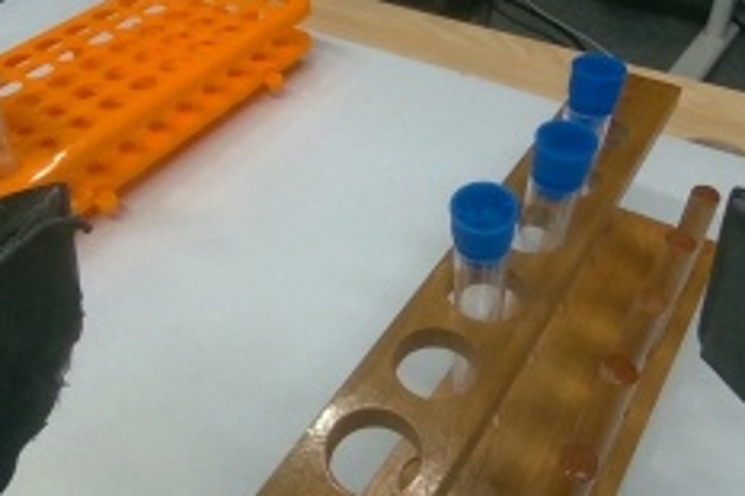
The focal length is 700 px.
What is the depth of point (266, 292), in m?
0.319
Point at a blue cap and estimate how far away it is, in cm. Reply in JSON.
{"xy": [481, 203], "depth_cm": 17.4}
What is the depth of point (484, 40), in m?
0.521
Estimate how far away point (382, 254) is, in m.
0.332
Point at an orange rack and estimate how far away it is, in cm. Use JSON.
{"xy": [113, 88], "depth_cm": 37.7}
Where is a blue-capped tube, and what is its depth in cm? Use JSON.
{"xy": [567, 139], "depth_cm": 18.8}
